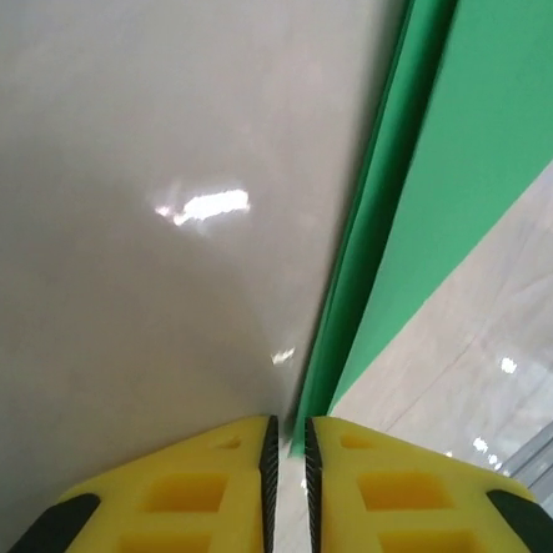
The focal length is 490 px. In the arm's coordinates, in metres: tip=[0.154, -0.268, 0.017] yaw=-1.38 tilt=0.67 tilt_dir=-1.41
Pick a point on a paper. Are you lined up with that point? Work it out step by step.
Paper: pixel (518, 104)
Where the gripper would land if lowered straight down: (279, 429)
Offset right in the image: about 0.060 m
Offset up in the image: about 0.056 m
Image right, in the arm's axes = (cos(yaw), sin(yaw)) = (cos(-1.38), sin(-1.38)) = (0.190, -0.982)
Image up, in the arm's axes = (-sin(yaw), cos(yaw)) = (0.982, 0.190)
Move = offset right * image right + offset up * image up = 0.060 * (0.190, -0.982) + 0.056 * (0.982, 0.190) = (0.066, -0.048) m
New position = tip + move = (0.154, -0.268) + (0.066, -0.048) = (0.220, -0.316) m
Distance to move = sqrt(0.066^2 + (-0.048)^2) = 0.082 m
Lined up (within 0.02 m)? 0.082 >= 0.02, so no
